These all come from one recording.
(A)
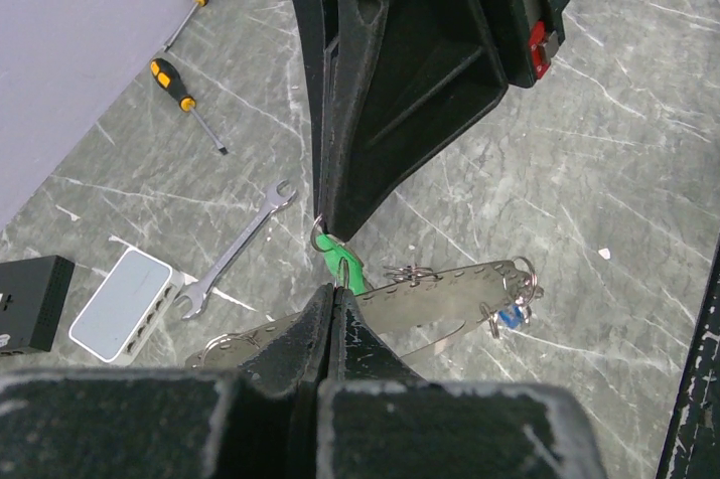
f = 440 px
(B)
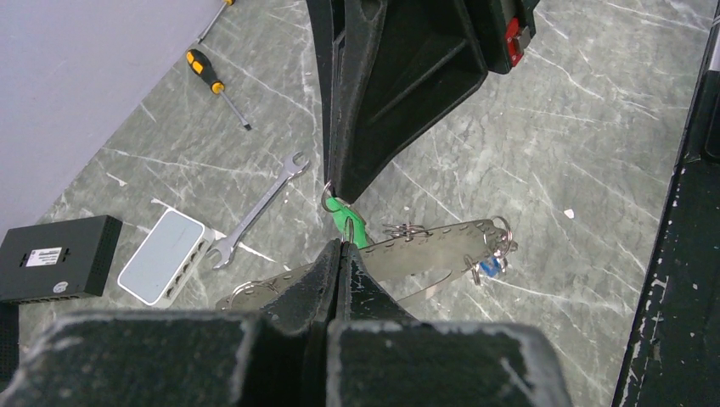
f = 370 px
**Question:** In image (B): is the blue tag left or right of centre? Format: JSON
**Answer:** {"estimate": "right"}

